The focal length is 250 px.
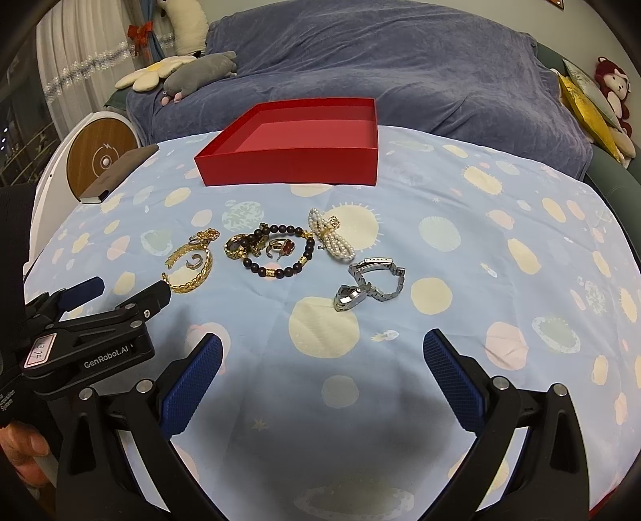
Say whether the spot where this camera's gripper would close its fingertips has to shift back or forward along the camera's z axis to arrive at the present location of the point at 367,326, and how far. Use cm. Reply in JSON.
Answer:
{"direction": "forward", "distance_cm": 4.6}

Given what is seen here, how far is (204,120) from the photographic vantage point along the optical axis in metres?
0.856

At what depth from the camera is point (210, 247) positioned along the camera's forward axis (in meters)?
0.240

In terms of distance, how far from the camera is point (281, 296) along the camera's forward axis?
19.8cm

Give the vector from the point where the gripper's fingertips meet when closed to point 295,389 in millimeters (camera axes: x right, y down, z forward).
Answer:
(-18, 51, 20)

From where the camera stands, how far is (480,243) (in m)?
0.217

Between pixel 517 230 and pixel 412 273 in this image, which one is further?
pixel 517 230

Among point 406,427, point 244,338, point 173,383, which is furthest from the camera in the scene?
point 244,338

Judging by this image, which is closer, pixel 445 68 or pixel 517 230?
pixel 517 230

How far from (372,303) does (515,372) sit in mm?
133

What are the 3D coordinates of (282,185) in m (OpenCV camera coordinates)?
(-0.048, -0.094, 0.299)

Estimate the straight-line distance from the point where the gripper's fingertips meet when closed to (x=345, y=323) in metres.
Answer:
0.053

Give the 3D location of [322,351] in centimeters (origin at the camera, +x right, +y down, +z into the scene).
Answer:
(0.1, 6.4, 16.6)

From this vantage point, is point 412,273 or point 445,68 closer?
point 412,273

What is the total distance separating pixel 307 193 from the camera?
282mm

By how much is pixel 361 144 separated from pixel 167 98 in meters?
1.201

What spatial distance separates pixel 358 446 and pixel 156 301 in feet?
0.526

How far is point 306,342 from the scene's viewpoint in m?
0.172

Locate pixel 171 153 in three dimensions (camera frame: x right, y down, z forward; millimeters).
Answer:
(-326, -233, 431)

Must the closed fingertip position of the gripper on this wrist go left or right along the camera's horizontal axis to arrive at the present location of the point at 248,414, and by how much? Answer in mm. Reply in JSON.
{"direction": "left", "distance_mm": 50}

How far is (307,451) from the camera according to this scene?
0.121 meters

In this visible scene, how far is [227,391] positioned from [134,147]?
1352mm

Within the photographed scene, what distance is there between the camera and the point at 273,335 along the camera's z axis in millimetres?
177

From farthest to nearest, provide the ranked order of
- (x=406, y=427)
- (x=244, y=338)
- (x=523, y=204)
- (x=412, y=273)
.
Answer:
(x=523, y=204), (x=412, y=273), (x=244, y=338), (x=406, y=427)

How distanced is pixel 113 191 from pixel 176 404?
1.779ft

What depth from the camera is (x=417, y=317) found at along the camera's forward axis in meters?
0.175

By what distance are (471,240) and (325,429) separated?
21.9 cm
